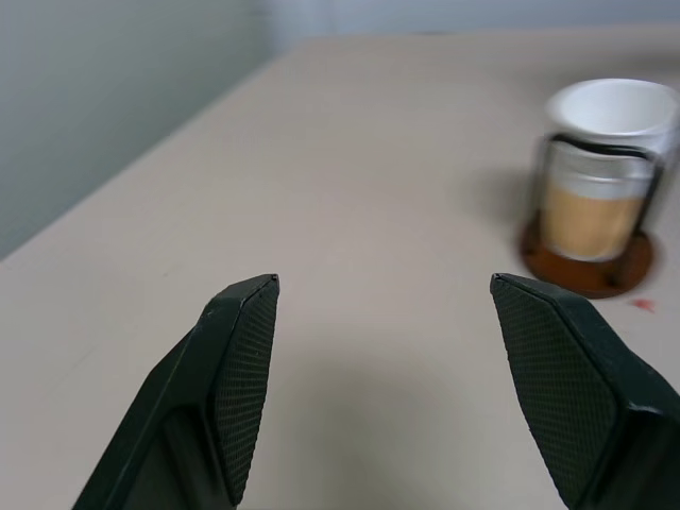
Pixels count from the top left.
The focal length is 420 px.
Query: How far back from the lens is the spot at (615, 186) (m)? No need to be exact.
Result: 0.27 m.
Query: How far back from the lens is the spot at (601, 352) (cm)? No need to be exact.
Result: 6 cm.
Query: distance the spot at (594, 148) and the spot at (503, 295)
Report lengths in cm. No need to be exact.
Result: 22 cm.
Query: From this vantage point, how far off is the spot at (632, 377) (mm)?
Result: 60 mm.
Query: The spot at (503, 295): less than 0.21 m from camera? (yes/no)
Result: Yes.
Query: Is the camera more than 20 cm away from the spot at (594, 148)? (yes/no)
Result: Yes.
